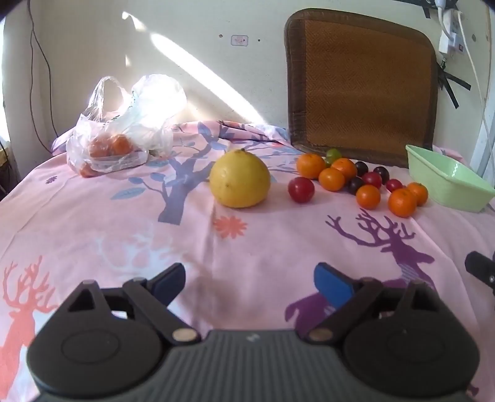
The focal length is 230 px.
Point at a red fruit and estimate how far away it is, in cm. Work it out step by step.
Position in the image: (301, 187)
Opposite edges: (287, 190), (314, 190)
Size in the image = 314 - 287 = 27 px
Real size: about 3.1 cm
Distance = focal length * real size / size in the image = 230 * 3.1 / 27 = 26.4 cm
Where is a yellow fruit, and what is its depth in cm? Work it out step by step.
Position in the image: (239, 176)
Opposite edges: (209, 182), (270, 175)
Size in the image = sqrt((270 - 209)^2 + (182 - 175)^2) = 61 px
Real size: about 6.2 cm
Distance = focal length * real size / size in the image = 230 * 6.2 / 61 = 23.4 cm
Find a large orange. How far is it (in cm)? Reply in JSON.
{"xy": [401, 200], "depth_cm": 23.8}
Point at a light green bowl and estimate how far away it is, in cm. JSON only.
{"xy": [444, 187], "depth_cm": 26.1}
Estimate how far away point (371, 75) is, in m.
0.386
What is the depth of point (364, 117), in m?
0.439
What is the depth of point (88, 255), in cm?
17.0
